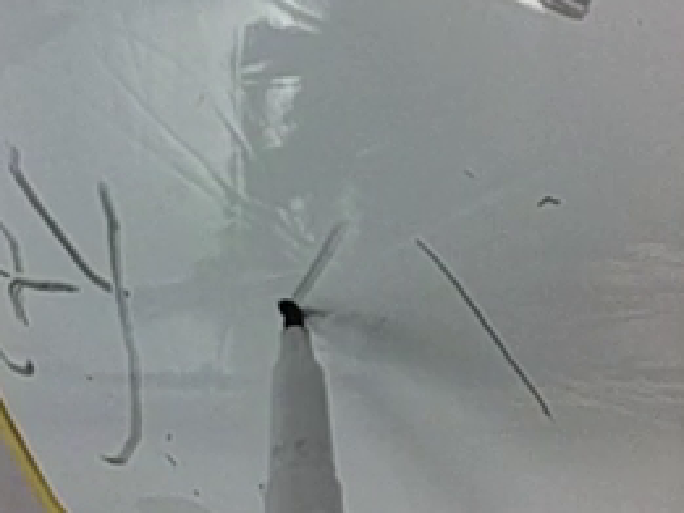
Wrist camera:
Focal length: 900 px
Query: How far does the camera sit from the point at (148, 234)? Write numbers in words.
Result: one hundred forty-four millimetres
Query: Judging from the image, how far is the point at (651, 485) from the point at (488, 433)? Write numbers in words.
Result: twenty-seven millimetres
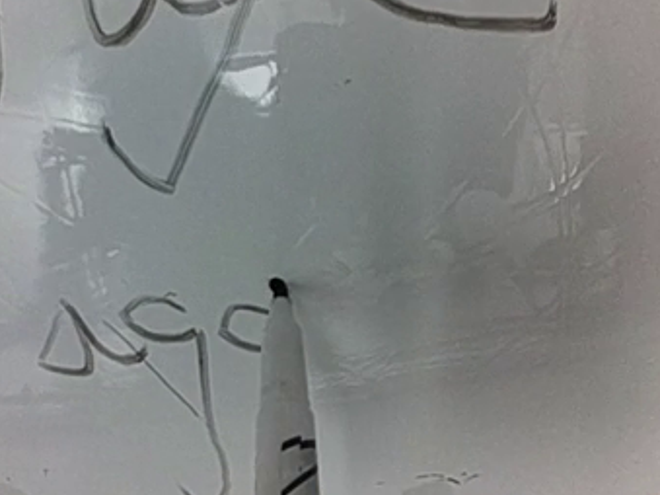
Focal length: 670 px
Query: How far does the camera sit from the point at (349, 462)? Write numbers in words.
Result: one hundred sixty-nine millimetres
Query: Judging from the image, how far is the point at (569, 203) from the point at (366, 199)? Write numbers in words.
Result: forty millimetres
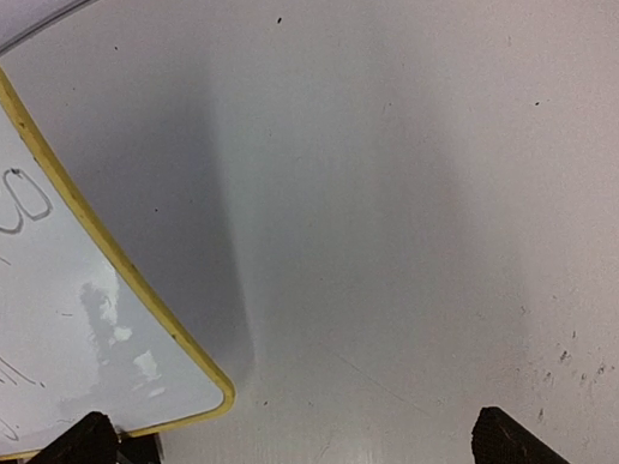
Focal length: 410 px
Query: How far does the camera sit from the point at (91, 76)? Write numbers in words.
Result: three hundred thirty-five millimetres
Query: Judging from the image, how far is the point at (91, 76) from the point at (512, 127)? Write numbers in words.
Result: three hundred fifty-eight millimetres
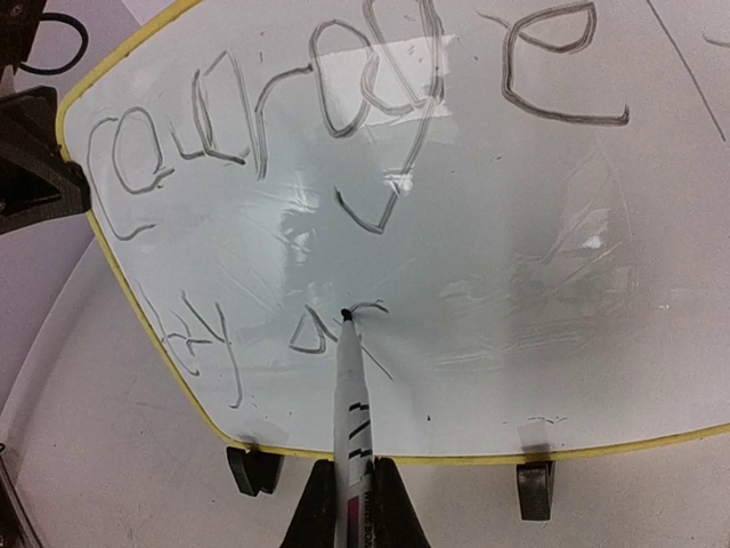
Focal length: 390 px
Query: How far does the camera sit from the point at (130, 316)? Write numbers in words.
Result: three hundred eighty-six millimetres
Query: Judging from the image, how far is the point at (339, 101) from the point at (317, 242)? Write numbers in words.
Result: forty-seven millimetres
